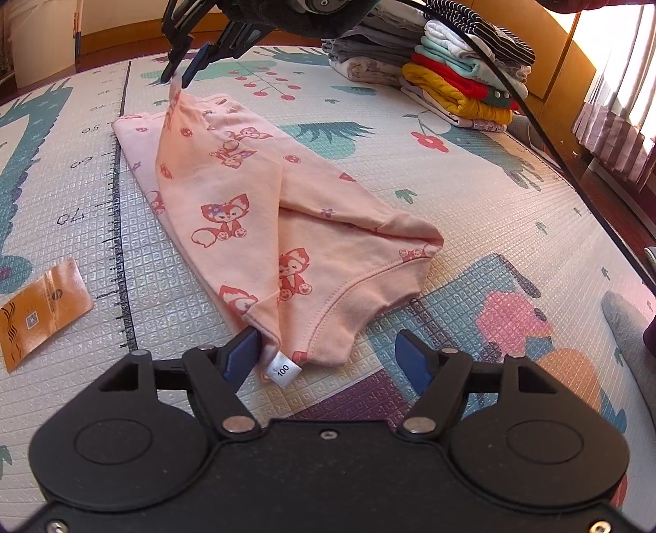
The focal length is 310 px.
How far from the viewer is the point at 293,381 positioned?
0.155 metres

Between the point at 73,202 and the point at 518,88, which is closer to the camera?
the point at 73,202

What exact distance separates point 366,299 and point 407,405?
7.1cm

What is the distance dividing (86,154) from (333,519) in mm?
398

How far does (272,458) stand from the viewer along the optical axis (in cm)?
5.0

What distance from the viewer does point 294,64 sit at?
2.070 feet

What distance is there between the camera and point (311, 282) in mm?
195

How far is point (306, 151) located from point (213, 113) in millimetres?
135

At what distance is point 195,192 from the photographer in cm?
22.3

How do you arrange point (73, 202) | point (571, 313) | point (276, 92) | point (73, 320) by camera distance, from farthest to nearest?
point (276, 92) → point (571, 313) → point (73, 202) → point (73, 320)

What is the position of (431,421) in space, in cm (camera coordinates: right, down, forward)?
(2.3, 3.6, 6.0)

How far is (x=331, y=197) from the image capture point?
0.832 ft

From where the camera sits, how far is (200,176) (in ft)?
0.776

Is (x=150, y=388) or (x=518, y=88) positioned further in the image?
(x=518, y=88)

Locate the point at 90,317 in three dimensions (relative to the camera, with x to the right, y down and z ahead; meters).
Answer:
(-0.150, 0.033, 0.146)

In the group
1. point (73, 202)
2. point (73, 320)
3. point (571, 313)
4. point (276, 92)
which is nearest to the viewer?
point (73, 320)

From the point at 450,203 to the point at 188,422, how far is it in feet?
1.039

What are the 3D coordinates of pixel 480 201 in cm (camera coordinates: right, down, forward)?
(18.0, -7.5, 32.9)

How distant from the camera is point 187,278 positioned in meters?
0.183

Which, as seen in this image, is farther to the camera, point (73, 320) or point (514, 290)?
point (514, 290)

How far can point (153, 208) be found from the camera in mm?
215

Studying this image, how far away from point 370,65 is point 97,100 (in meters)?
0.568

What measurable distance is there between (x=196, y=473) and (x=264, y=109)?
436 mm
